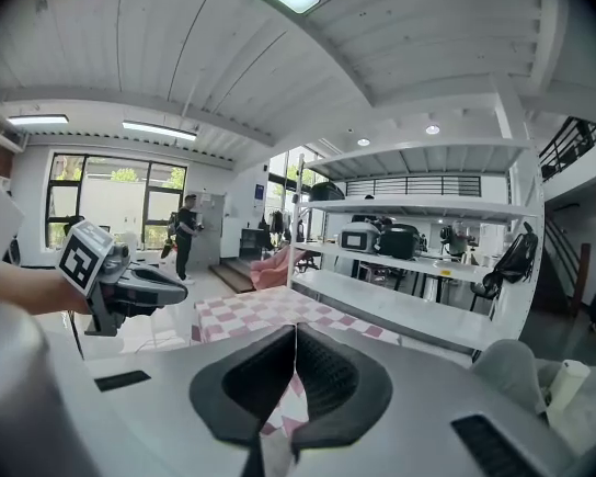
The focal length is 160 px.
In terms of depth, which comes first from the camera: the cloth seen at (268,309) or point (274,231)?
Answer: The closer one is the cloth seen at (268,309).
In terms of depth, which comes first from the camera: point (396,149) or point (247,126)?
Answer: The closer one is point (396,149).
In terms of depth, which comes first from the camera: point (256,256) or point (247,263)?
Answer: The closer one is point (247,263).
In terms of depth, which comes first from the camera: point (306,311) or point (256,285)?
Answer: The closer one is point (306,311).
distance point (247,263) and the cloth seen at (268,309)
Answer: ~3.42m
